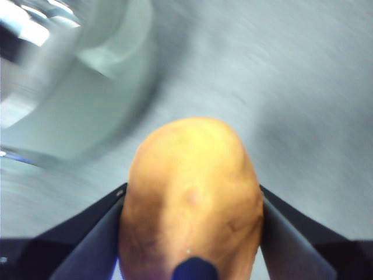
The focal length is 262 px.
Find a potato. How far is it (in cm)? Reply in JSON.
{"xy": [192, 187], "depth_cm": 8.7}
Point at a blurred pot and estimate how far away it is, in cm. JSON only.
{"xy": [87, 105], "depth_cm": 22.4}
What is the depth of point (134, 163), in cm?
10.6
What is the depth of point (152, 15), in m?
0.336
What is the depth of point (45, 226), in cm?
31.0
